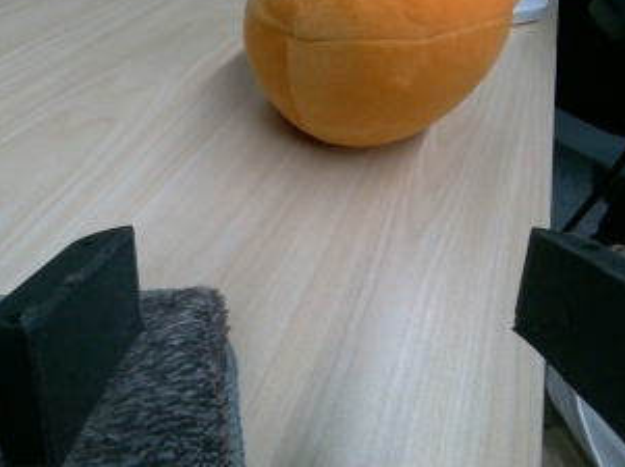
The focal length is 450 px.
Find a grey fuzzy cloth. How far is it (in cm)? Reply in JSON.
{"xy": [165, 418], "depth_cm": 12.3}
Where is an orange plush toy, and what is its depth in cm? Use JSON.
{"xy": [374, 42], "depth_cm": 18.5}
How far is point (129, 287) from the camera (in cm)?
9.0
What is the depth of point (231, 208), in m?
0.213
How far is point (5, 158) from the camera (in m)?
0.206
